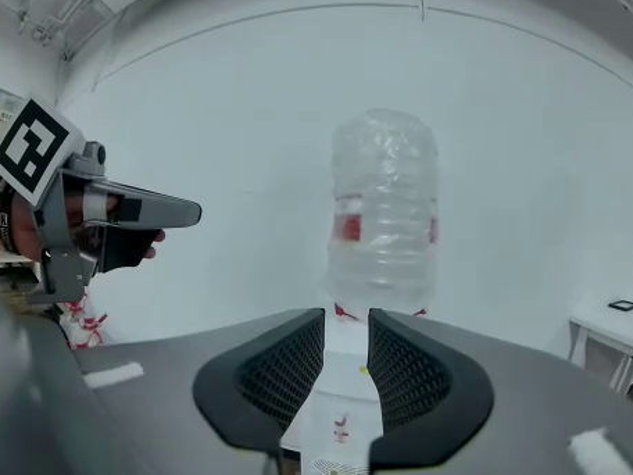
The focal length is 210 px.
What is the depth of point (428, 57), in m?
0.69
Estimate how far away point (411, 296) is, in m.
0.40
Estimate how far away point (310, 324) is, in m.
0.10
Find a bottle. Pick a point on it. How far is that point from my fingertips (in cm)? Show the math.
Where the fingertips would meet: at (328, 308), depth ≈ 10.7 cm
Bottle: at (381, 254), depth ≈ 39.9 cm
Forward = object depth − fingertip depth = 39.9 − 10.7 = 29.2 cm
Right of the fingertips ≈ 8.3 cm
Down from the fingertips ≈ 3.5 cm
Total distance = √(forward² + right² + down²) = √(29.2² + 8.3² + 3.5²) = 30.6 cm
